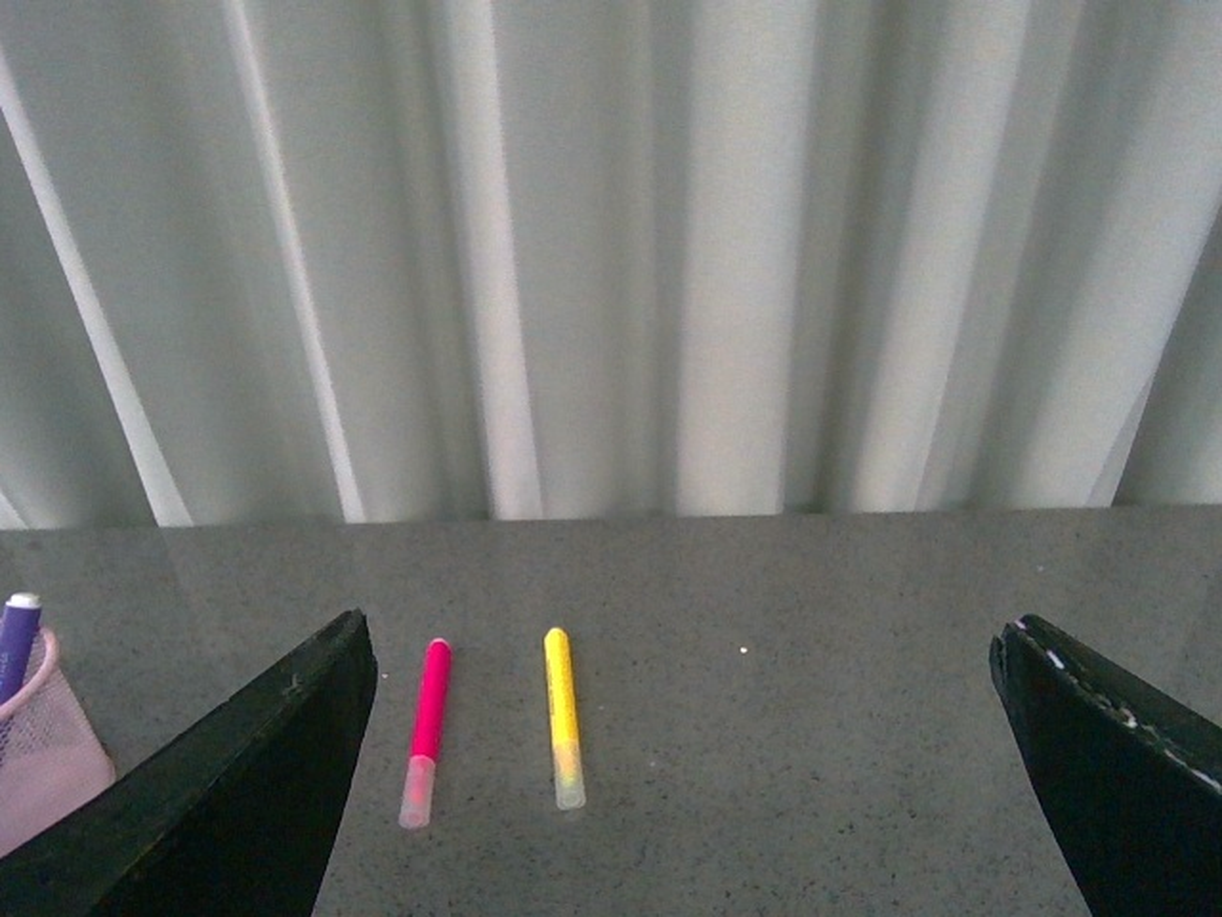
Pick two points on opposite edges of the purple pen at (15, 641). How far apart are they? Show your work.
Physical span: about 5.0 cm
Edge pixels: (3, 702), (25, 593)
Span in the image = sqrt((25 - 3)^2 + (702 - 593)^2) = 111 px
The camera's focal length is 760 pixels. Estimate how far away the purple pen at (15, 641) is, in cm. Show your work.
Depth = focal length * physical span / span in the image = 760 * 5.0 / 111 = 34.2 cm
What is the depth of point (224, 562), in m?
0.612
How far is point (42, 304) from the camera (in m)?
0.599
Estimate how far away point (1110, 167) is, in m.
0.547
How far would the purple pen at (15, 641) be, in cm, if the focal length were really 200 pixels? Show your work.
Depth = focal length * physical span / span in the image = 200 * 5.0 / 111 = 9.0 cm
